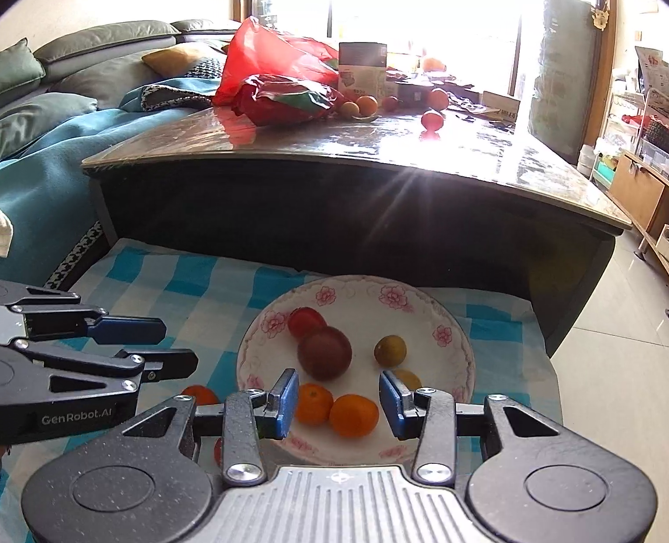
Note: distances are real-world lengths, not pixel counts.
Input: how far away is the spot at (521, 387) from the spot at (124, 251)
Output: About 490 mm
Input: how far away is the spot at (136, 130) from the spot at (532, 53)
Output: About 2597 mm
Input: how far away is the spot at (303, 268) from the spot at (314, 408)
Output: About 174 mm
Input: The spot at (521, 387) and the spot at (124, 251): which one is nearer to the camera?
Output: The spot at (521, 387)
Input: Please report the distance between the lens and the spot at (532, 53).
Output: About 1679 mm
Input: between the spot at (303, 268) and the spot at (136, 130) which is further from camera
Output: The spot at (136, 130)
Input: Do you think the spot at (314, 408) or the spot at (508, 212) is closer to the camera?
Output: The spot at (314, 408)
